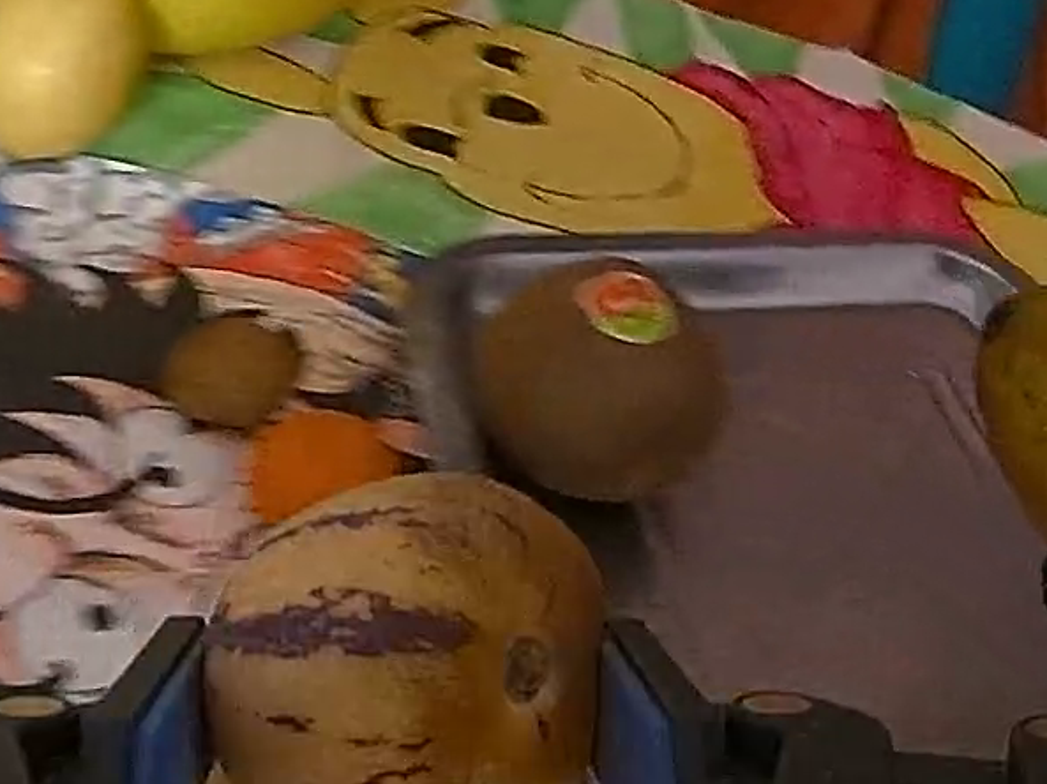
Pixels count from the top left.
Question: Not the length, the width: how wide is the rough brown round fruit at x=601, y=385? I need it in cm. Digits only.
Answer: 5.3

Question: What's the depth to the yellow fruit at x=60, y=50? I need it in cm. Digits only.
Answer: 37.5

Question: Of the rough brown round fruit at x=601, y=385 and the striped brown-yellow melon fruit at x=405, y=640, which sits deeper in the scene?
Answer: rough brown round fruit

